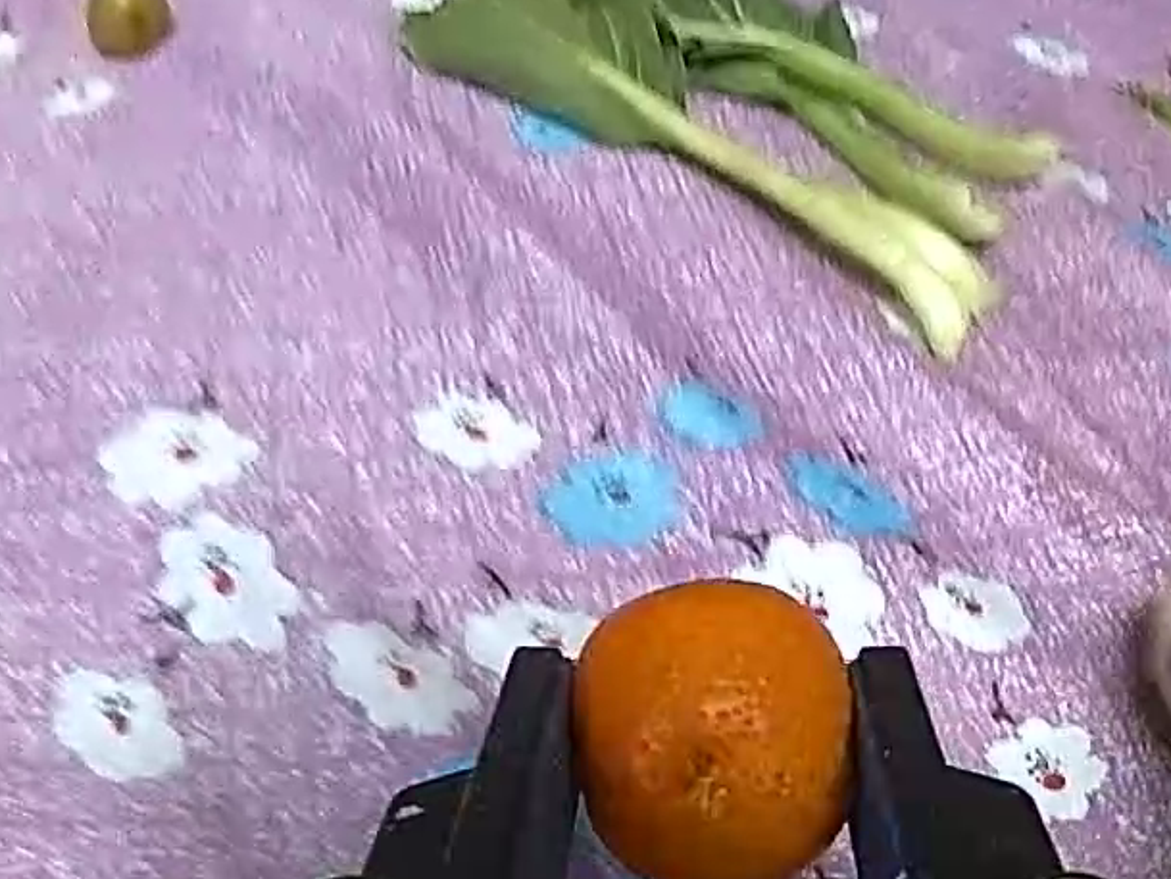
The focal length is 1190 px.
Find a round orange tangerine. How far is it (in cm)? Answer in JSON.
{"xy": [712, 762], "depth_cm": 10.2}
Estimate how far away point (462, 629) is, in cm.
17.1
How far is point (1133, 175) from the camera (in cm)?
31.0
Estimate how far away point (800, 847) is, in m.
0.104
